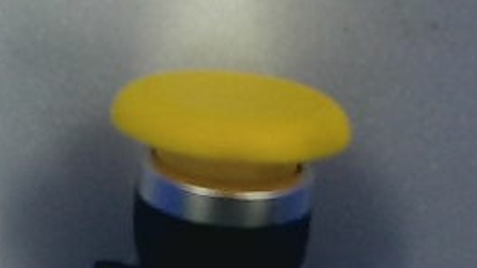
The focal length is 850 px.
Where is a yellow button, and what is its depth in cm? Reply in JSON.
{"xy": [199, 113], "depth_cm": 14.1}
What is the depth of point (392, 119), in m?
0.162
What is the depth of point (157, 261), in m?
0.139
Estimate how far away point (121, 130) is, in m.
0.151
